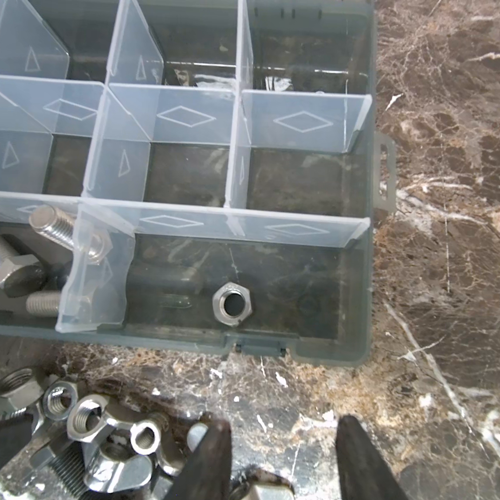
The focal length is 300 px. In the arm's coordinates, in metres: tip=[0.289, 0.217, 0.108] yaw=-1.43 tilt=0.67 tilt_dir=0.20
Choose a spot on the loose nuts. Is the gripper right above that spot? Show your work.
Loose nuts: at (90, 419)
Going straight down, the gripper lands at: (288, 381)
Error right in the picture ≈ -0.121 m
Error up in the picture ≈ -0.020 m
Picture right, in the arm's axes = (cos(yaw), sin(yaw)) = (cos(-1.43), sin(-1.43)) = (0.140, -0.990)
Picture up, in the arm's axes = (-sin(yaw), cos(yaw)) = (0.990, 0.140)
Move = error right · picture right + error up · picture up = -0.121 · (0.140, -0.990) + (-0.020) · (0.990, 0.140) = (-0.037, 0.117) m
New position = tip + move = (0.289, 0.217) + (-0.037, 0.117) = (0.252, 0.334) m
Length of the move = √((-0.037)² + 0.117²) = 0.123 m
Lined up (within 0.02 m)? 0.123 ≥ 0.02, so no
